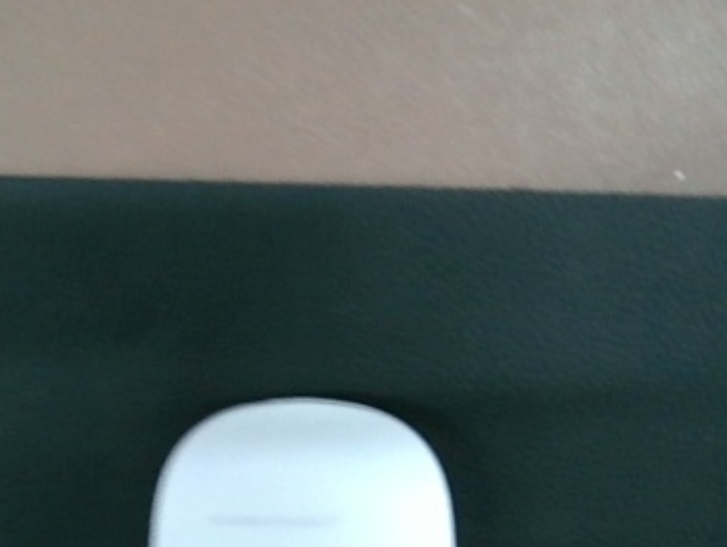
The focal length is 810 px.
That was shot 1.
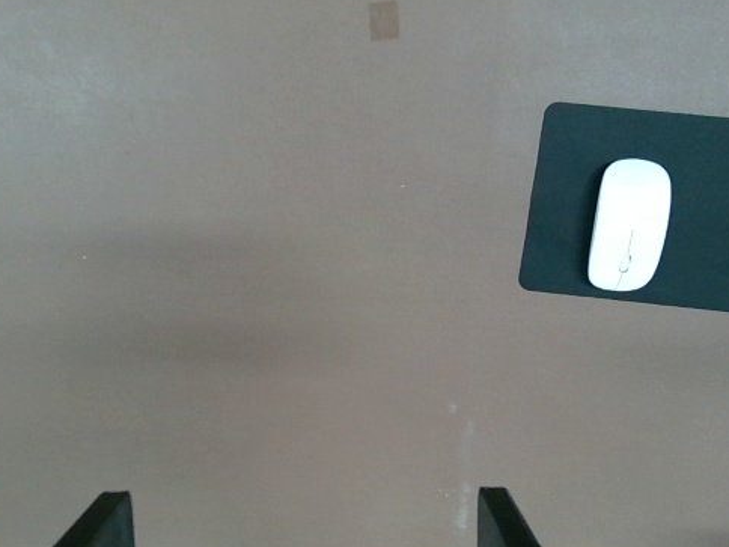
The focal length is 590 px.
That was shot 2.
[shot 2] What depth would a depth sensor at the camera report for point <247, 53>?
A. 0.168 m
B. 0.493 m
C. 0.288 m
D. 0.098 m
B
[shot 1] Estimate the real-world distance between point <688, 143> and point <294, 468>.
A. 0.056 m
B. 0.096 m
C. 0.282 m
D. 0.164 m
B
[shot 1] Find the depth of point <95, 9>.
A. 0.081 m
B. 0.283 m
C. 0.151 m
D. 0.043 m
C
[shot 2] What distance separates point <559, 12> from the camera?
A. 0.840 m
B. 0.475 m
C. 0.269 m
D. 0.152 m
B
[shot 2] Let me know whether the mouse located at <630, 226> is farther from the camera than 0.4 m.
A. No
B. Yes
B
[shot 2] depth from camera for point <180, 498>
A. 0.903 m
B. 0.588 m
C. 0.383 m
B
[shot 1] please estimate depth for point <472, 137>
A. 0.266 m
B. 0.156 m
B
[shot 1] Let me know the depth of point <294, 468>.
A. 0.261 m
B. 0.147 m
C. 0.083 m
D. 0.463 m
B
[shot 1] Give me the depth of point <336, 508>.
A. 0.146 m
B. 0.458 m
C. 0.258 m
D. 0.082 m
A
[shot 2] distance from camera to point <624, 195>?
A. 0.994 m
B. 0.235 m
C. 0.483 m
C
